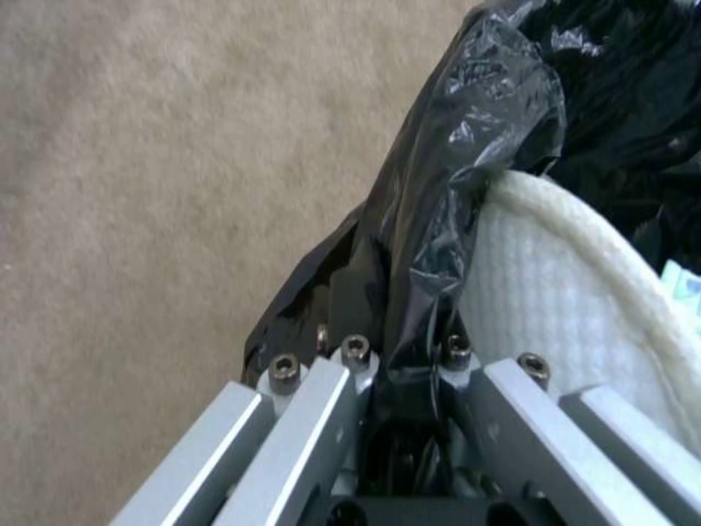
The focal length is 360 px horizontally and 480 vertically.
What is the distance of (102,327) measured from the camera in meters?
0.402

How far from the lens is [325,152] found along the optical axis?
58.4cm

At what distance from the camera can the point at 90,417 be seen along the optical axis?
373 millimetres

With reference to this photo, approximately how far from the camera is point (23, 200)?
0.413 metres

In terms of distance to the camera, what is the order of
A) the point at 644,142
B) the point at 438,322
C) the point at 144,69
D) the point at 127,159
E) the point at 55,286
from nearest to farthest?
the point at 438,322, the point at 644,142, the point at 55,286, the point at 127,159, the point at 144,69

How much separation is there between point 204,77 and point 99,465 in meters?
0.411

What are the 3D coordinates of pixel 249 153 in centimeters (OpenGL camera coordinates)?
(-15.0, 12.0, -53.4)

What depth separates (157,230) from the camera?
45.5 centimetres

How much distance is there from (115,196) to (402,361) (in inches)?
18.80

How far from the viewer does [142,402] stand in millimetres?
393

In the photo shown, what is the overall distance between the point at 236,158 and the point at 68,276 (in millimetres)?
232

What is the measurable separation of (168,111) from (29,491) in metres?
0.369

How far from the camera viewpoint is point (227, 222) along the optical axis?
1.608 ft

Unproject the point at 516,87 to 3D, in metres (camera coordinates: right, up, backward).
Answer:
(0.055, 0.043, -0.118)

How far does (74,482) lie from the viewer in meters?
0.353

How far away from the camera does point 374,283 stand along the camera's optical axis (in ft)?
0.373

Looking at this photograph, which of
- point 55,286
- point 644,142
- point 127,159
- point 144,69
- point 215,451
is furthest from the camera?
point 144,69

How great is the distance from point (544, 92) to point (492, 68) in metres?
0.018

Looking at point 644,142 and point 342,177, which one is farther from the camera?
point 342,177

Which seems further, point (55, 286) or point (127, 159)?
point (127, 159)

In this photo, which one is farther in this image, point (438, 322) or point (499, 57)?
point (499, 57)

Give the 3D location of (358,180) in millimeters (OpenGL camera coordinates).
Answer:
(15, 100, -590)

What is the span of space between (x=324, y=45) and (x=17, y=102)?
44.8cm
